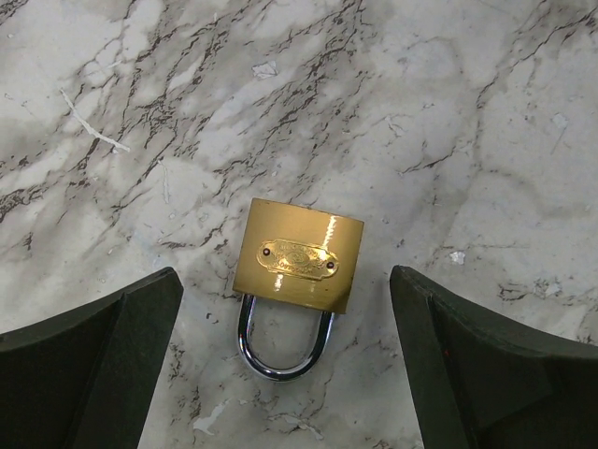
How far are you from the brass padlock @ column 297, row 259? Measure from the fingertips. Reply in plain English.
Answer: I'd put it at 0.009 m.
